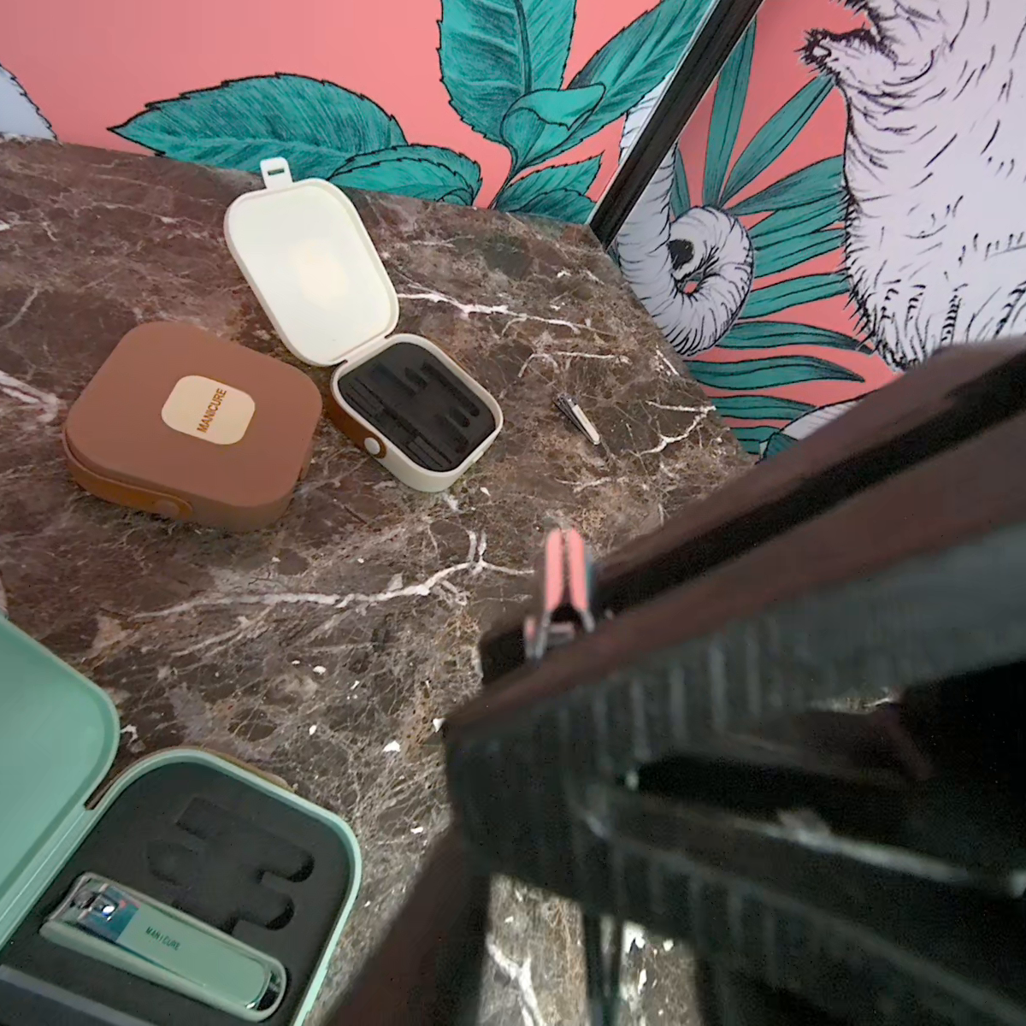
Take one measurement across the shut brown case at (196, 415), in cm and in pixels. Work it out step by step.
True size ≈ 10.9 cm
Edges: (157, 513), (227, 341)
Size in the image = √((227 - 157)² + (513 - 341)²) = 186 px
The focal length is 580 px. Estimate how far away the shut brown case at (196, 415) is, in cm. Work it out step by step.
Depth = focal length · true size / size in the image = 580 · 10.9 / 186 = 34.0 cm
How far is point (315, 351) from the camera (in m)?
0.387
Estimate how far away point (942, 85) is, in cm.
53.8
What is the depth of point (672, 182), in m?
0.755
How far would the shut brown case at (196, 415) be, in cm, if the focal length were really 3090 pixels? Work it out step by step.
Depth = focal length · true size / size in the image = 3090 · 10.9 / 186 = 181.1 cm
